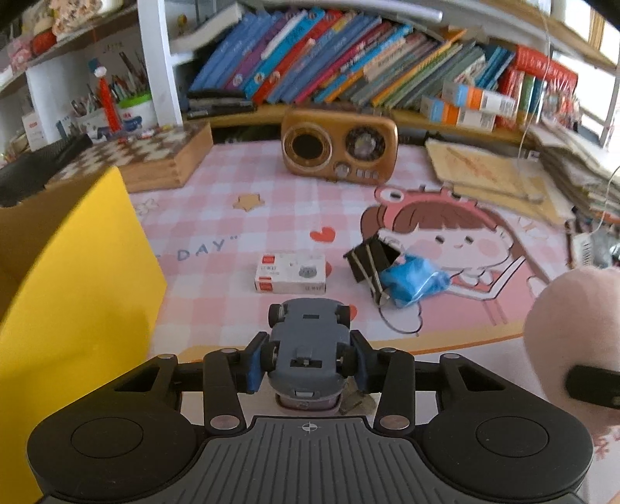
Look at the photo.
Which of the spot at (305,176) and the spot at (296,230) is at the greater distance from the camera?

the spot at (305,176)

distance camera the spot at (116,388)
(in mm) A rough figure will do.

66 mm

Give me the range from the camera to the spot at (489,109). (in mm) A rough figure will do.

403 mm

Roughly how much farther back than the spot at (337,358) is the spot at (239,272) in mm? A rough figure will do.

123 mm

The spot at (337,358) and the spot at (305,176): distance in mm? A rough figure will do.

282 mm

what depth is the spot at (209,211) at
(in mm) A rough figure will do.

307 mm

how far the spot at (116,388) from the spot at (239,272)
(in mm) A rough figure will do.

181 mm

Work out how far the spot at (209,211) is from the spot at (296,230). (in mm) A rough figure will do.

106 mm

